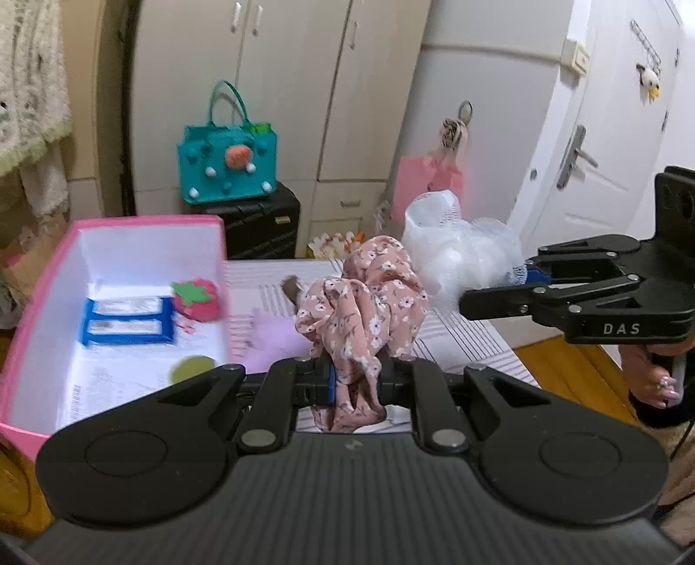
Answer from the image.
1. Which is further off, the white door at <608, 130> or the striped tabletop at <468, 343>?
The white door
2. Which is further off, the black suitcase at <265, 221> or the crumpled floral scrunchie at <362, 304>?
The black suitcase
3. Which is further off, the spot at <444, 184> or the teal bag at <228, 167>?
The spot at <444, 184>
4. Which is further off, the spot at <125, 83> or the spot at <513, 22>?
The spot at <125, 83>
